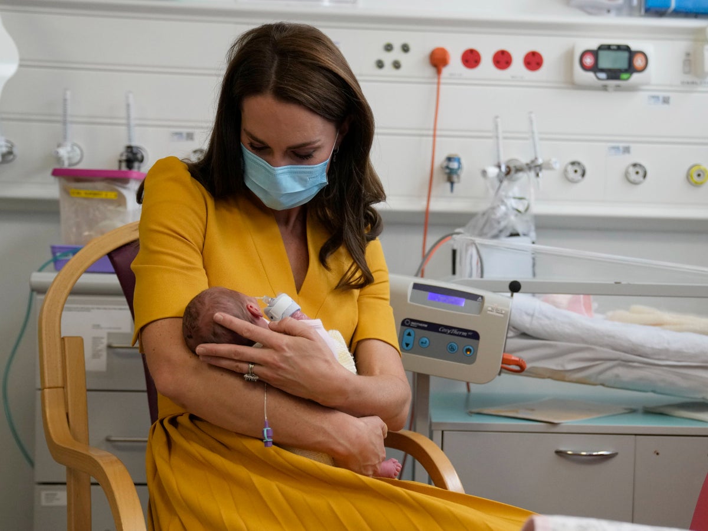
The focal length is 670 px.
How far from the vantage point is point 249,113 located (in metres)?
1.29

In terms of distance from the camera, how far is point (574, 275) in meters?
1.85

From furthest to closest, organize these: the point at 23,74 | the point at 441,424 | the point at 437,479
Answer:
the point at 23,74 → the point at 441,424 → the point at 437,479

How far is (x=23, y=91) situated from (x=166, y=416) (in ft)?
5.30

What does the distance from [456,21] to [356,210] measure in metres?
1.23

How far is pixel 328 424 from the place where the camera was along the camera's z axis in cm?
117

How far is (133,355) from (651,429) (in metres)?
1.41

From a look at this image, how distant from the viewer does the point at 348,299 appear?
1.47 metres

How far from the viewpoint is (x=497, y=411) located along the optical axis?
69.9 inches

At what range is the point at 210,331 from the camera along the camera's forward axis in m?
1.13

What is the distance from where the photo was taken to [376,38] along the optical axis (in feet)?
8.01

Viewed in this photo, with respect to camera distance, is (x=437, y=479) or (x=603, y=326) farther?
(x=603, y=326)

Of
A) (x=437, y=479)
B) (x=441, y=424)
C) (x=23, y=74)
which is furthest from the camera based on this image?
(x=23, y=74)

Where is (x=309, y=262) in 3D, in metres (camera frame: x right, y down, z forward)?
(-0.10, -0.01, 1.46)

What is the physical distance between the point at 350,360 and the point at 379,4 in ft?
5.41

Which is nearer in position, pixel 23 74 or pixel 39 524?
pixel 39 524

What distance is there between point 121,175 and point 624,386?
1.57m

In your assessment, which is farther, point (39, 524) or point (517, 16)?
point (517, 16)

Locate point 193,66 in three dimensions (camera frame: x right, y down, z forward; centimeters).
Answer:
(-58, -71, 241)

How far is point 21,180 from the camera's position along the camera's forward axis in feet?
7.82

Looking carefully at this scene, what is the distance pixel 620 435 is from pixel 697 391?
24 cm

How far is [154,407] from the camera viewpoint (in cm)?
161

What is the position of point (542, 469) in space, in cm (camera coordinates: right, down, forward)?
(48, 51, 170)
